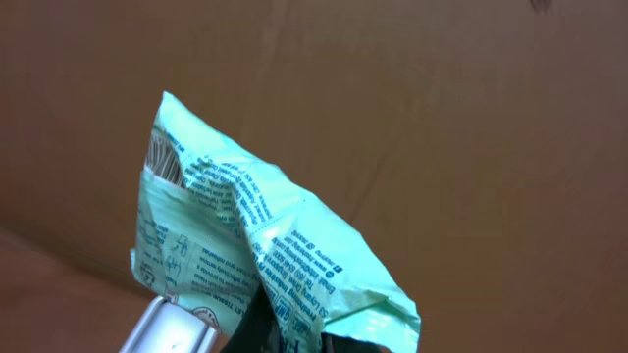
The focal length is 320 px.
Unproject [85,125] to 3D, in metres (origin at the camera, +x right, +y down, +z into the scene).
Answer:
(-0.279, -0.062, 0.390)

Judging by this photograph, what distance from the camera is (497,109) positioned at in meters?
0.273

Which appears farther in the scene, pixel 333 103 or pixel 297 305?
pixel 333 103

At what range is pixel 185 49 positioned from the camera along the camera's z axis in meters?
0.310

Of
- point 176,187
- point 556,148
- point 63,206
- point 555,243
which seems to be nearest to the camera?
point 176,187

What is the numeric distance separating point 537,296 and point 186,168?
0.419 m

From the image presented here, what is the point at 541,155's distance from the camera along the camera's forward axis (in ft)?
0.930

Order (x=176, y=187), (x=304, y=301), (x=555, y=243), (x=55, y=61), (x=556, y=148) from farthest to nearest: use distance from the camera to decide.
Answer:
(x=55, y=61) → (x=555, y=243) → (x=556, y=148) → (x=176, y=187) → (x=304, y=301)

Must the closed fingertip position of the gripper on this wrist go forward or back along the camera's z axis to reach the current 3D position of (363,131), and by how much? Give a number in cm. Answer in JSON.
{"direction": "forward", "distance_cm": 21.4}

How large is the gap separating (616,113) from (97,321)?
63.3 centimetres

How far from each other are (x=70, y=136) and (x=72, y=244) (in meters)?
0.221

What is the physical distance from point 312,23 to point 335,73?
46 mm

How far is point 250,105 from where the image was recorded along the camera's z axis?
32.2cm

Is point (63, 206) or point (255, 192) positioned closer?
point (255, 192)

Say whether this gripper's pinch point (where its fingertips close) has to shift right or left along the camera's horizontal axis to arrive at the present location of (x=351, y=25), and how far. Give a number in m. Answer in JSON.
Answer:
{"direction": "right", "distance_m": 0.034}

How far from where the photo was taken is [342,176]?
1.109 feet

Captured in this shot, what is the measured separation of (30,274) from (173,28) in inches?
17.39

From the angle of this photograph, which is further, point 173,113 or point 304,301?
point 173,113

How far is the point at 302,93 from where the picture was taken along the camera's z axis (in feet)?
0.996

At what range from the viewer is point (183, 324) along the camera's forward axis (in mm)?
395

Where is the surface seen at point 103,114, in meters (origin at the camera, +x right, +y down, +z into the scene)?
(-0.247, -0.072, 0.375)

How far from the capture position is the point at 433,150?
0.991 ft

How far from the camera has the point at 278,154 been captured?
1.127 feet

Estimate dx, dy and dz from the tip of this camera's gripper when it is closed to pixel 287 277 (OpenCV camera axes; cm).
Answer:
(-0.5, -1.1, -2.2)

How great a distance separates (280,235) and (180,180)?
0.038 metres

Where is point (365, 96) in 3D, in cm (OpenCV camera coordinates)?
(5.0, -7.2, 29.2)

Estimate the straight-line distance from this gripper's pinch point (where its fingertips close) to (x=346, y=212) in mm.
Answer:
268
